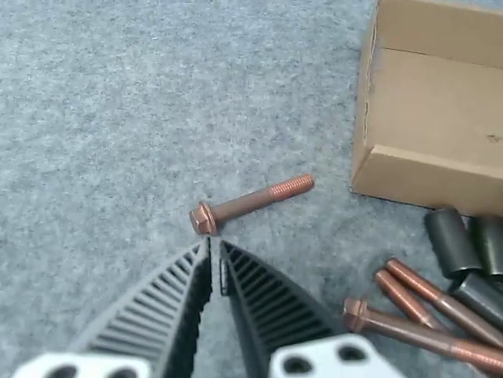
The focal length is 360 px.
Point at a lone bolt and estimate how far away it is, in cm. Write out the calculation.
Position in the image: (252, 201)
Opposite edges: (192, 223), (306, 192)
Size in the image = √((306 - 192)² + (223 - 192)²) = 118 px
Physical size ≈ 6.7 cm
Distance = focal length × physical size / size in the image = 360 × 6.7 / 118 = 20.4 cm
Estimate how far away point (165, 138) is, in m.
0.217
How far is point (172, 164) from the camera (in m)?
0.209
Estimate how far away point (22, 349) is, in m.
0.161
